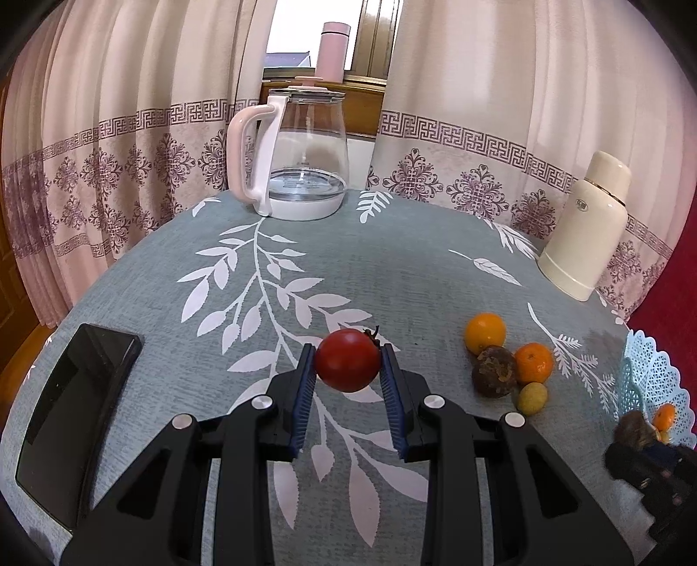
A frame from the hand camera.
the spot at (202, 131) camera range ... 442mm.
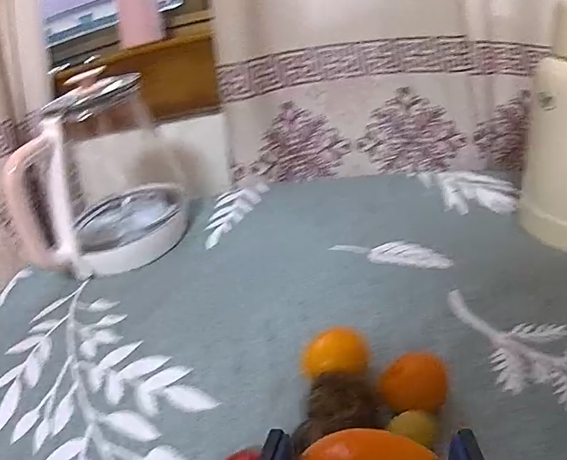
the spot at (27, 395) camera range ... 313mm.
